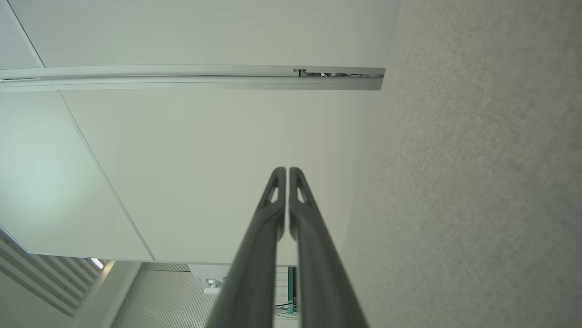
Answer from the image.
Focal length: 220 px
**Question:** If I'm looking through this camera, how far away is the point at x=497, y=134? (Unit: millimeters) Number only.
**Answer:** 141

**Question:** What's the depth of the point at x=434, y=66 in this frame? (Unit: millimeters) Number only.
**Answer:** 209

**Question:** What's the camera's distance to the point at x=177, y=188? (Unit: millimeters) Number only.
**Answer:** 918

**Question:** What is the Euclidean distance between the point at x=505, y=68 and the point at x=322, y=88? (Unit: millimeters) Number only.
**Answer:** 545

